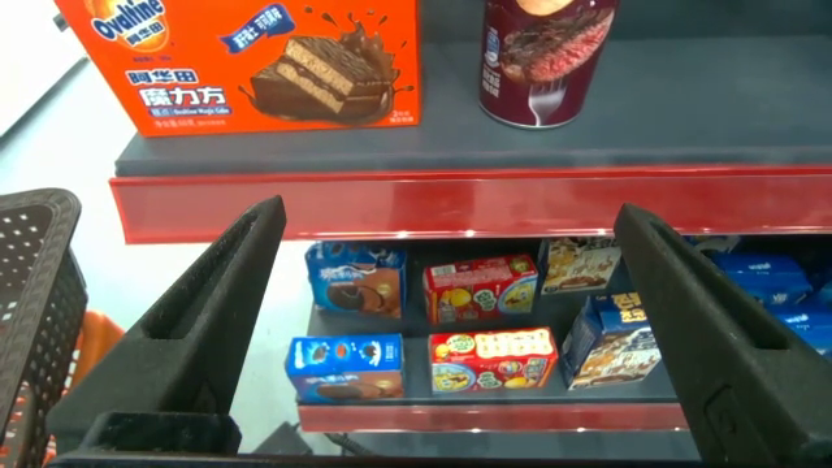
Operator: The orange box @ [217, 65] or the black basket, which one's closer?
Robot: The orange box.
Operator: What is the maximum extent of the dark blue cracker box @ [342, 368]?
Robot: 5.2 inches.
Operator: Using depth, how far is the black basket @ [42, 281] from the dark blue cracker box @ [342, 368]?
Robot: 11.4 inches.
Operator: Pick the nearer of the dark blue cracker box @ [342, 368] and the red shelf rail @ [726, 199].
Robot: The red shelf rail.
